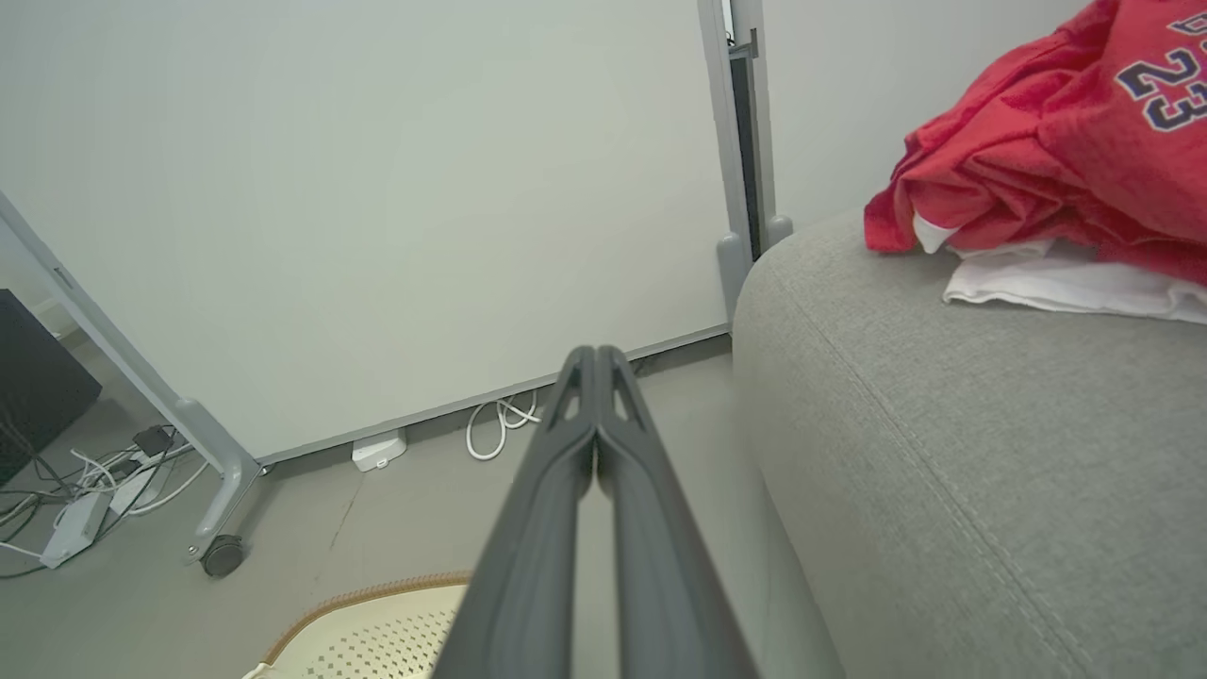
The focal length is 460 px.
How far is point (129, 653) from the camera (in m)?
0.661
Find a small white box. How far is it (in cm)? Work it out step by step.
Position in the image: (383, 446)
Endpoints: (352, 459), (405, 443)
Size in the image = sqrt((405 - 352)^2 + (459 - 443)^2) = 55 px
Actual size: about 9.9 cm
Depth = focal length * actual size / size in the image = 460 * 9.9 / 55 = 82.8 cm
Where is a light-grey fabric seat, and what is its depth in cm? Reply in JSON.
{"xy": [978, 435], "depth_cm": 21.4}
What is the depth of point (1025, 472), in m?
0.192
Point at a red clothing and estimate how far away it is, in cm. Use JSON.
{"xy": [1062, 157], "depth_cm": 22.1}
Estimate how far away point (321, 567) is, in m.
0.703
